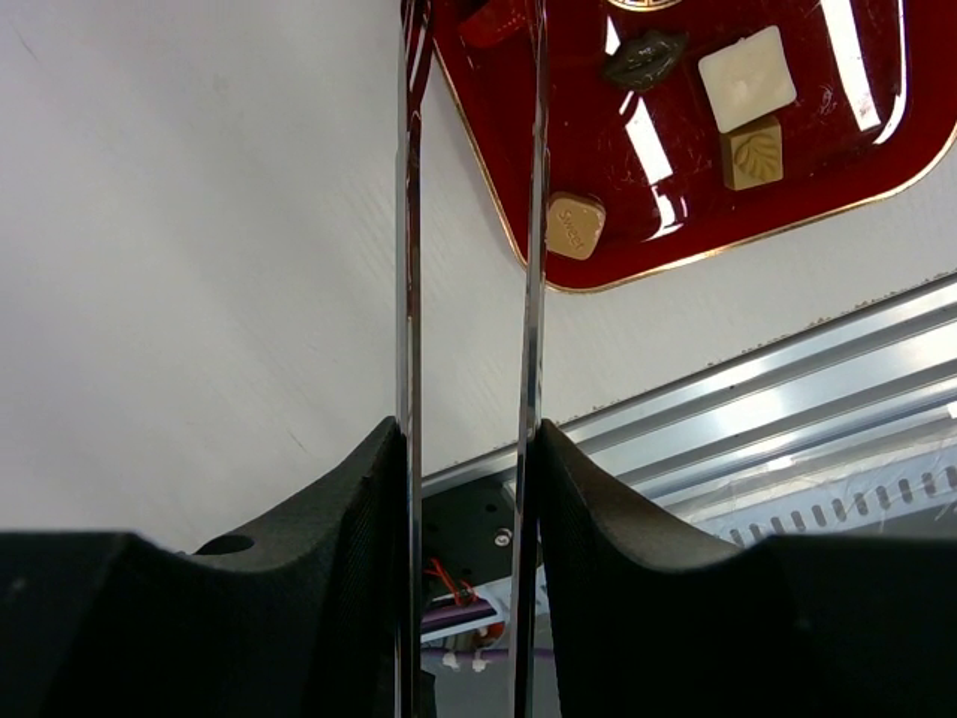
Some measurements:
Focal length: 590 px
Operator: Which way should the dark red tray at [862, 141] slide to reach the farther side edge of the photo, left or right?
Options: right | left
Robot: left
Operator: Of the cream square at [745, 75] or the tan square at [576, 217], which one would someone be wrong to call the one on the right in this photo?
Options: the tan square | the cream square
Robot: the tan square
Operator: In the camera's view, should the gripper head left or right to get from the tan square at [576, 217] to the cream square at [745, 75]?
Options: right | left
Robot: right
